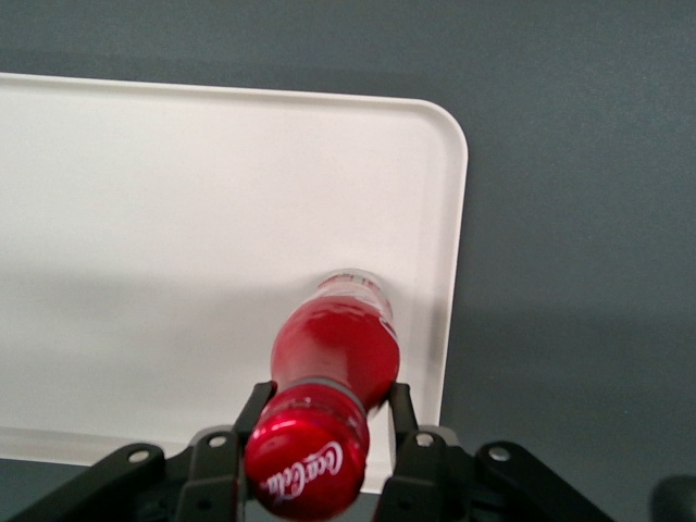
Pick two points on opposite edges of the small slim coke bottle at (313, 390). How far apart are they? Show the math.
Real size ≈ 3.5 cm
Edges: (273, 378), (371, 409)
Size in the image = √((371 − 273)² + (409 − 378)²) = 103 px
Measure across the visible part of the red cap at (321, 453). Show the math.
Real size ≈ 3.0 cm
Edges: (248, 443), (365, 460)
Size in the image = √((365 − 248)² + (460 − 443)²) = 118 px
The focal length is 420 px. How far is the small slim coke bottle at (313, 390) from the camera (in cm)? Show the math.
Distance = focal length × real size ÷ size in the image = 420 × 3.5 ÷ 103 = 14.3 cm
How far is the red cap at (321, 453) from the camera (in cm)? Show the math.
Distance = focal length × real size ÷ size in the image = 420 × 3.0 ÷ 118 = 10.7 cm
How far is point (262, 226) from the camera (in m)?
0.280
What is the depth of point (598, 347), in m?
0.287
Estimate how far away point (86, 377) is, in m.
0.301
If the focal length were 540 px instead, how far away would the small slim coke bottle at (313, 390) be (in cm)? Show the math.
Distance = focal length × real size ÷ size in the image = 540 × 3.5 ÷ 103 = 18.3 cm
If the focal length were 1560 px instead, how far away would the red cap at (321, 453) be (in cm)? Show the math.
Distance = focal length × real size ÷ size in the image = 1560 × 3.0 ÷ 118 = 39.7 cm
